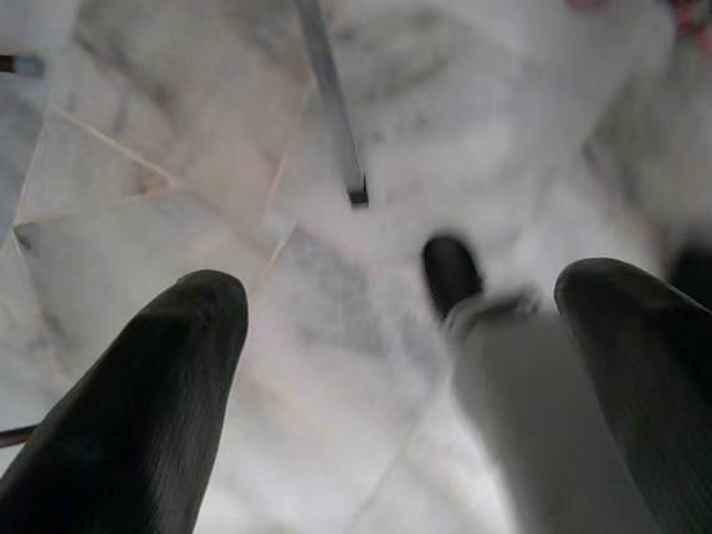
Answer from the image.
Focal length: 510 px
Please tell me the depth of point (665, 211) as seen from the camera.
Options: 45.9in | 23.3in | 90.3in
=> 23.3in
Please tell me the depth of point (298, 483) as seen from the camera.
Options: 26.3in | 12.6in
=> 26.3in
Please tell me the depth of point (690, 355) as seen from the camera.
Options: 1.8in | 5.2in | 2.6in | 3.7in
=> 2.6in
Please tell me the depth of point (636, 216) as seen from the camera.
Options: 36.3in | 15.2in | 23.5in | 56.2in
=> 23.5in
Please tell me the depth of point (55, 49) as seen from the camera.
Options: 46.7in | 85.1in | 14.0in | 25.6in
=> 25.6in
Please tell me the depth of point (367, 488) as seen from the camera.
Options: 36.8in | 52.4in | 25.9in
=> 25.9in
